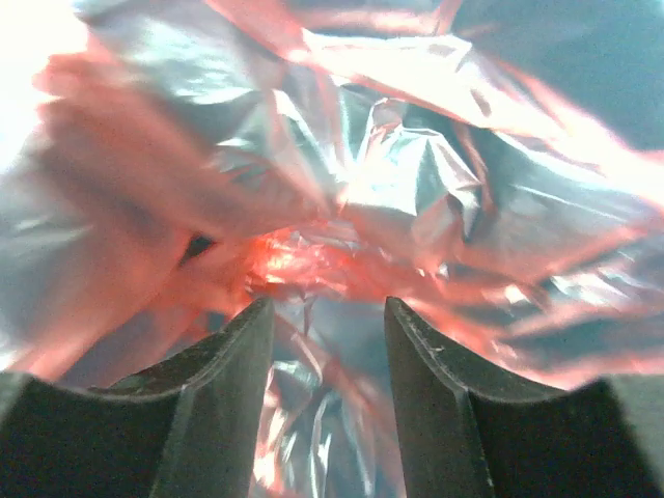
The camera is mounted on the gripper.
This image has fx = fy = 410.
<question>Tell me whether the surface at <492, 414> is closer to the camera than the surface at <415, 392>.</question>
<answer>yes</answer>
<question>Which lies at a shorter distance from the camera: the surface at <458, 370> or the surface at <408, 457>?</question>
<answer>surface at <458, 370></answer>
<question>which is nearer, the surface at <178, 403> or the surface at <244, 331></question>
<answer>surface at <178, 403></answer>
